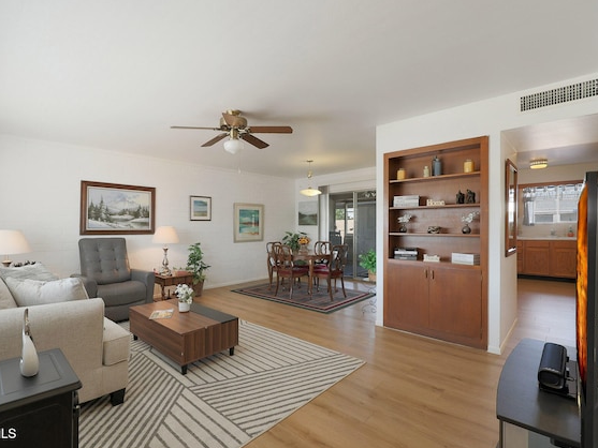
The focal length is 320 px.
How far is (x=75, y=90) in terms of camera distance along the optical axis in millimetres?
2805

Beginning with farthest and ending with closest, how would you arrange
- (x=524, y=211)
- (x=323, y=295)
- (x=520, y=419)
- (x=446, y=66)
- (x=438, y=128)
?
(x=524, y=211) → (x=323, y=295) → (x=438, y=128) → (x=446, y=66) → (x=520, y=419)

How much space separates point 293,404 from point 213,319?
1.17 m

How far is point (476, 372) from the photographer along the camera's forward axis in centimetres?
284

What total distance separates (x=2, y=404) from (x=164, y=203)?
194 inches

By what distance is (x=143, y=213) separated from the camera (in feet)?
17.4

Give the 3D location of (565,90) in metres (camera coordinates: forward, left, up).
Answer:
(2.87, -2.30, 1.16)

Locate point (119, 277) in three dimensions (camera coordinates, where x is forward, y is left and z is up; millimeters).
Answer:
(4457, 2608, -773)

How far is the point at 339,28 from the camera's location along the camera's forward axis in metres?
2.03

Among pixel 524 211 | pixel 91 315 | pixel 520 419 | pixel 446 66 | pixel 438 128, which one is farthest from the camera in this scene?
pixel 524 211

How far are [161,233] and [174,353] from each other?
2862 mm

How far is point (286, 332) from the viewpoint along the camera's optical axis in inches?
149

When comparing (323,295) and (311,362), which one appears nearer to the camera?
(311,362)

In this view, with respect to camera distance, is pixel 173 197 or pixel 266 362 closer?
pixel 266 362

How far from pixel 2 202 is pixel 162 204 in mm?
2175

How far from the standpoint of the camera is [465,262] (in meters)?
3.52

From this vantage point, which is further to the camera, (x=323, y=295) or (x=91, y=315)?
(x=323, y=295)

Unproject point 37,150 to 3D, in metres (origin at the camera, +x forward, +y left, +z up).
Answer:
(4.26, 3.69, 1.03)

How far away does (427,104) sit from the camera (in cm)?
336

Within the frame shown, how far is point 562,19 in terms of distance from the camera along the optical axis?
2014 mm

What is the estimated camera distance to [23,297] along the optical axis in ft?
6.65

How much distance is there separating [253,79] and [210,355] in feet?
8.23

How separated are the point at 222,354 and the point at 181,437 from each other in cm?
126
